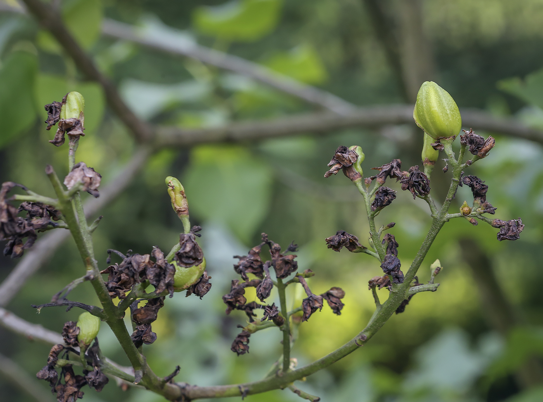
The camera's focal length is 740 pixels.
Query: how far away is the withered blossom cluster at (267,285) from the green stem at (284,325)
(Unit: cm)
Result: about 1.4 centimetres
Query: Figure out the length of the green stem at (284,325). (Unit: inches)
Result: about 1.0 inches
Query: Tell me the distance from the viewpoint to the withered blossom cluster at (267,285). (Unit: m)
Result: about 0.190 metres
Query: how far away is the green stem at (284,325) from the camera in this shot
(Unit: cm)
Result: about 19.7 centimetres
